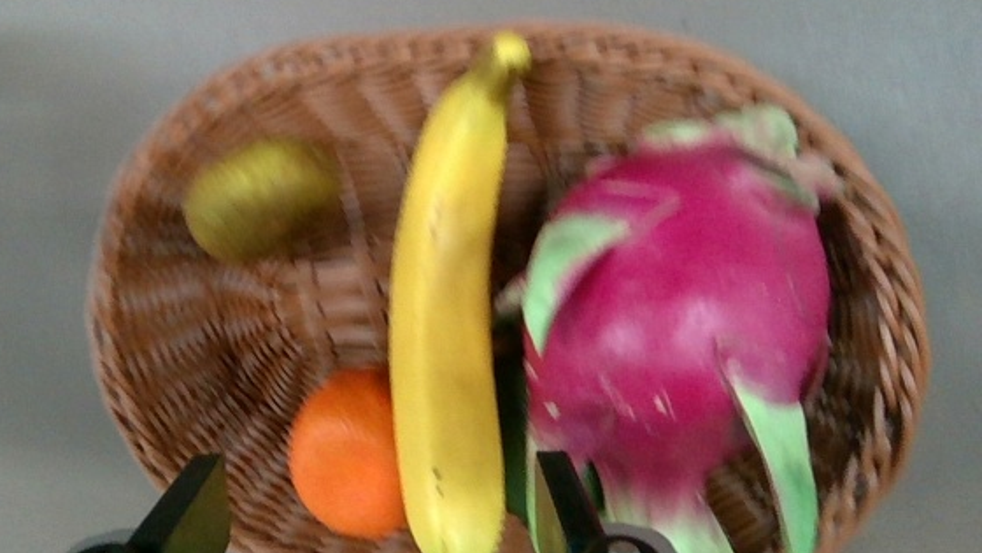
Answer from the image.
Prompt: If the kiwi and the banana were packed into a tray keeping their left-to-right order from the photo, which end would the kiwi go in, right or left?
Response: left

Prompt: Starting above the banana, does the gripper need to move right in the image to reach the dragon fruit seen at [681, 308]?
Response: yes

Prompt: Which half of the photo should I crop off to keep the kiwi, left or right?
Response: right

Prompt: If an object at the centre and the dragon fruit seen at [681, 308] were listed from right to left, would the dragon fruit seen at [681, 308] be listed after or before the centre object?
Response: before

